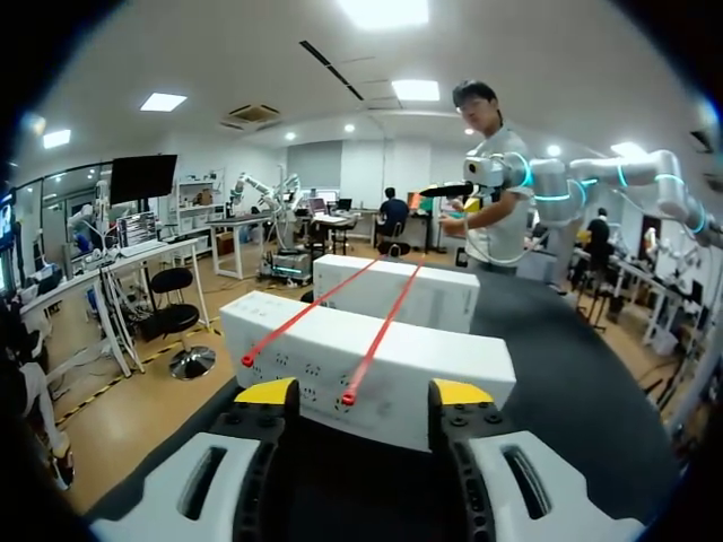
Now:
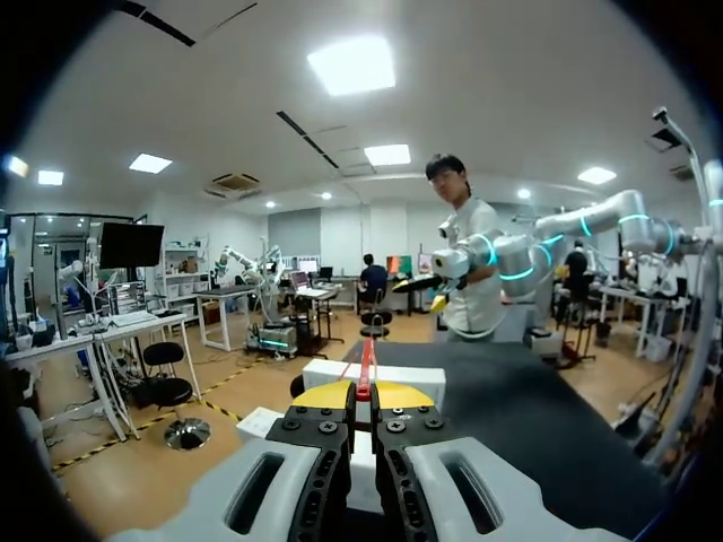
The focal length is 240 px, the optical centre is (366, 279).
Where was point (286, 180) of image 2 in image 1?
[307, 110]
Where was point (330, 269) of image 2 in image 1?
[349, 201]
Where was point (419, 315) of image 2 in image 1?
[436, 254]
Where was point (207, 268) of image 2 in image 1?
[222, 199]
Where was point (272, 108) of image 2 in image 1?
[295, 38]
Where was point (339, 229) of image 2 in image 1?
[361, 163]
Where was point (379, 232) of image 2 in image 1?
[401, 167]
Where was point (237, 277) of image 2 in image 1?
[253, 207]
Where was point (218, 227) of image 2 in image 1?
[235, 160]
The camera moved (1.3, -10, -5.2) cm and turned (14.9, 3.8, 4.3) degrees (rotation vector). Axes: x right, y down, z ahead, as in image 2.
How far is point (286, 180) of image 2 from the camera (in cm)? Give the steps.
In image 1: (307, 110)
Lens distortion: too large to triangulate
Depth ~ 386.7 cm
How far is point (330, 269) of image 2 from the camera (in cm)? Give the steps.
In image 1: (349, 201)
Lens distortion: small
Corrected for the turn = (349, 201) rotated by (-14.9, -3.8, -4.3) degrees = (331, 268)
Disparity in x = 331 - 330 = 1 px, too small to triangulate
Depth ~ 545.5 cm
